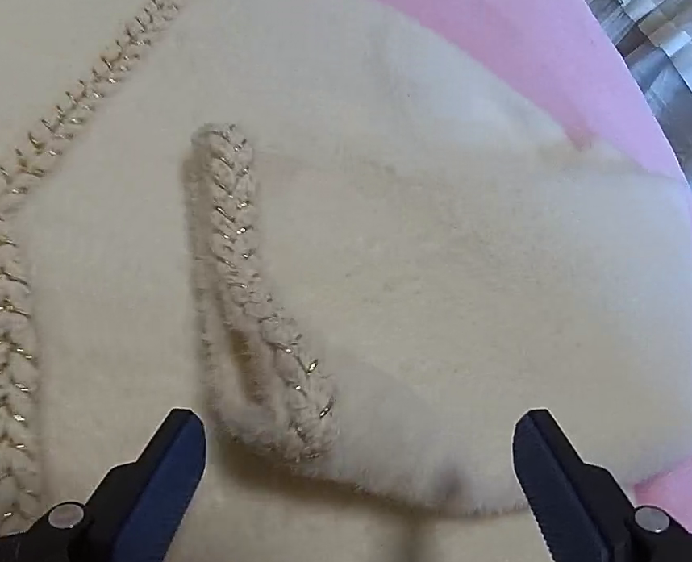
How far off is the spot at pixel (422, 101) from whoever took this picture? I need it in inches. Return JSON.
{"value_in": 9.5}
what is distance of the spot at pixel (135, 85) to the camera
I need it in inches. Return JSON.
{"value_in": 6.6}
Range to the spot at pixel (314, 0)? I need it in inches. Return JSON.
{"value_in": 9.4}
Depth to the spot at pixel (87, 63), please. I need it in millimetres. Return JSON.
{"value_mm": 163}
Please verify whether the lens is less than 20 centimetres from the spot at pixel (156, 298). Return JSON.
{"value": true}
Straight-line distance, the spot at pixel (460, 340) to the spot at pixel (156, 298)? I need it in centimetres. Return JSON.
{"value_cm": 10.9}
